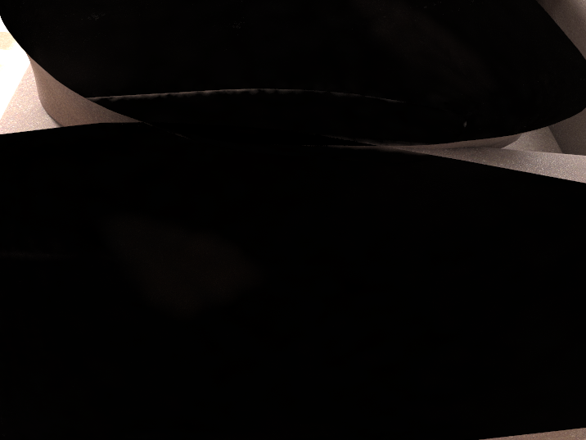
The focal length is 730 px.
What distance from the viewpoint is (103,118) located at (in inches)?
36.8

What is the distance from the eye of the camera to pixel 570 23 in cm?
133

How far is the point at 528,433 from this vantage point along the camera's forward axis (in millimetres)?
1334

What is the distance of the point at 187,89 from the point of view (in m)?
1.25

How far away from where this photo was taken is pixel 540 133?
52.0 inches
